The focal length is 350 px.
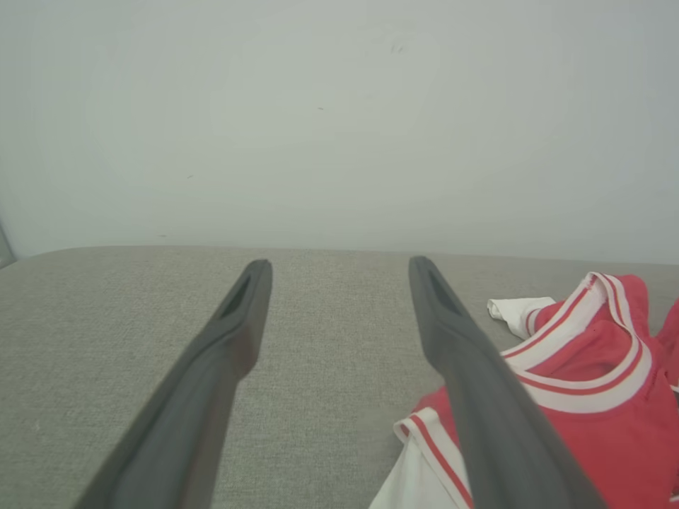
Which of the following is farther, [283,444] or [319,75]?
[319,75]

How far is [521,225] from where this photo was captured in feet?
2.06

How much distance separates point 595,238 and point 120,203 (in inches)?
34.35

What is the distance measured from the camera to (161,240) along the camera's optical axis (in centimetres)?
62.4

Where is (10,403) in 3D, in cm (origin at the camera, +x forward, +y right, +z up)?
(23.7, -22.4, -10.2)

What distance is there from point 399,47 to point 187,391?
0.55 metres

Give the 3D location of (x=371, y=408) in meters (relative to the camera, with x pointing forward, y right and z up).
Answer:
(0.243, 0.022, -0.107)

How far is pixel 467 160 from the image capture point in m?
0.57

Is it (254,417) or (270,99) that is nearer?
(254,417)

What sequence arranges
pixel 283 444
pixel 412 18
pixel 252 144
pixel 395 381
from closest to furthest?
pixel 283 444 < pixel 395 381 < pixel 412 18 < pixel 252 144

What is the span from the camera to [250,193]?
23.08 inches

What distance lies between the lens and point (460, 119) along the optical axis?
537 millimetres

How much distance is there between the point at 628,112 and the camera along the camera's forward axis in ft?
1.76

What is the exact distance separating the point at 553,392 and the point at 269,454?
192 millimetres

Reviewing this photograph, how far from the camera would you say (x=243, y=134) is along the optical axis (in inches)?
21.30

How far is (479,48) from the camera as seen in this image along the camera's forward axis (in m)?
0.49

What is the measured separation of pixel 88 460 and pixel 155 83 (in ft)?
1.61
